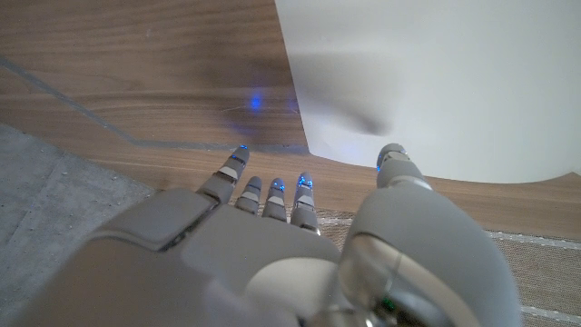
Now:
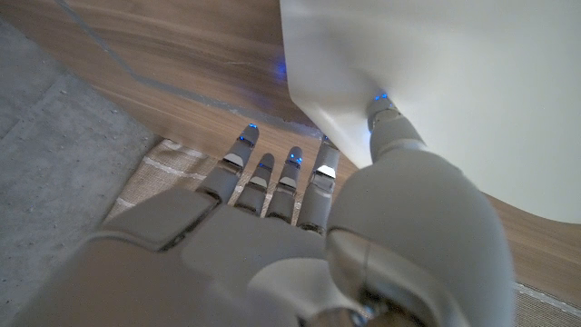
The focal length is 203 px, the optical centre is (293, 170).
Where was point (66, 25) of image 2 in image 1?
[65, 114]
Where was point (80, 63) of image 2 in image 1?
[79, 143]
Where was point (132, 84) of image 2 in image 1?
[132, 149]
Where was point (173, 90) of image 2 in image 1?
[173, 145]
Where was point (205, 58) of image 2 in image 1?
[202, 111]
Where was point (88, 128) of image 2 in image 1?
[91, 201]
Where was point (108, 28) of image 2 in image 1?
[106, 107]
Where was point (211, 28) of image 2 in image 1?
[204, 86]
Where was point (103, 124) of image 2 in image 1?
[105, 193]
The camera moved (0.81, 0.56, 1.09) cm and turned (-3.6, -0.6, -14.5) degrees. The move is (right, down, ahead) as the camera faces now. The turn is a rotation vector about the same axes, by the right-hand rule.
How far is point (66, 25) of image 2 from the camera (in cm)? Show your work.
Same point in image 1: (65, 114)
Lens distortion: small, but non-square pixels can throw off triangulation
Depth ≈ 19.9 cm
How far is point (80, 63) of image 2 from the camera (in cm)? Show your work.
Same point in image 1: (79, 143)
Lens distortion: small, but non-square pixels can throw off triangulation
Depth ≈ 26.4 cm
